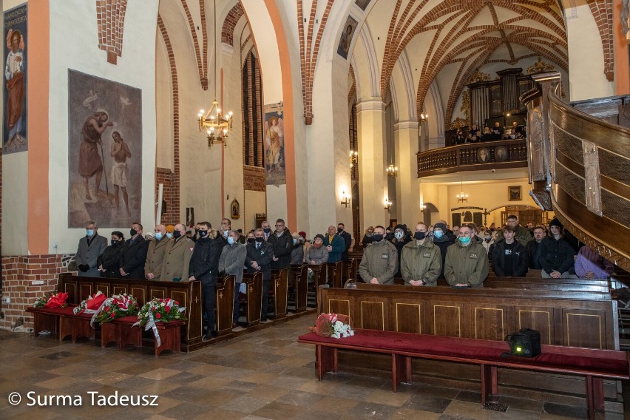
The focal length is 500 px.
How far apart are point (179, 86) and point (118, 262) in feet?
26.9

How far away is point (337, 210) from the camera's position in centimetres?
1360

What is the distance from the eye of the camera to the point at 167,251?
7.57 metres

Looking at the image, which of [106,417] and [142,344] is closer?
[106,417]

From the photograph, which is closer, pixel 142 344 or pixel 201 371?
pixel 201 371

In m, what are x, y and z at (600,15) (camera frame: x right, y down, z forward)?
(6.30, -4.29, 11.02)

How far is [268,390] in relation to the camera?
198 inches

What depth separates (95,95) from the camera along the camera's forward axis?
8.81 meters

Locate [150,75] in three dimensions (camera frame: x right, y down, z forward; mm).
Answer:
(-3283, -2678, 9977)

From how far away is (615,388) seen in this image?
14.7ft

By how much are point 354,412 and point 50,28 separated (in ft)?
24.9

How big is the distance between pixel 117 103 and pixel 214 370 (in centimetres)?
571

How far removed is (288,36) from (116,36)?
17.5ft

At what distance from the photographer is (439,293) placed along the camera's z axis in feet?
17.4

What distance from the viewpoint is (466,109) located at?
24.8 metres

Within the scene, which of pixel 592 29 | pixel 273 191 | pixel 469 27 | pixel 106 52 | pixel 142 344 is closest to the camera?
pixel 142 344

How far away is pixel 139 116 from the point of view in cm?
960

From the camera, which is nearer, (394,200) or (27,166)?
(27,166)

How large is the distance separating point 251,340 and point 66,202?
152 inches

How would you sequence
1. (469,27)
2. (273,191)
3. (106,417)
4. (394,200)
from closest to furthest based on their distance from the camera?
(106,417)
(273,191)
(469,27)
(394,200)

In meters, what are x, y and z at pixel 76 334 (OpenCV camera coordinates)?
(-3.52, 1.84, 7.38)

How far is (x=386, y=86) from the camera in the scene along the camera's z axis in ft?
56.9

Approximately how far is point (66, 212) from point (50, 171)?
2.30 feet
